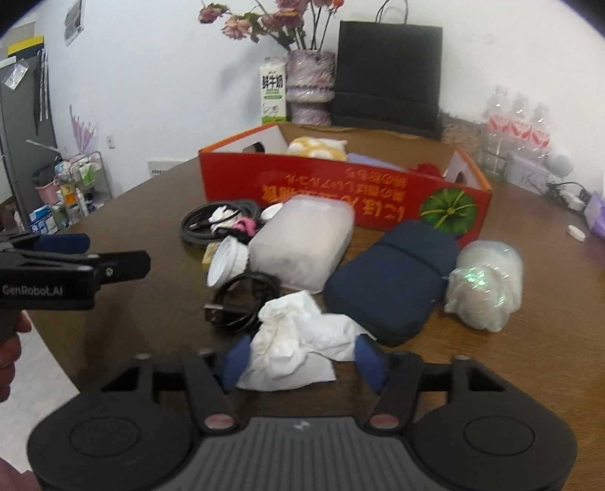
Between the surface at (400, 135) and the surface at (349, 426), the greater distance from the camera belongs to the surface at (400, 135).
Comparing the surface at (149, 107) and the surface at (174, 380), the smaller distance from the camera belongs to the surface at (174, 380).
Seen from the camera, the surface at (211, 146) lies at a depth of 31.5 cm.
Of the surface at (270, 310) and the surface at (204, 477), the one with the larger depth is the surface at (270, 310).
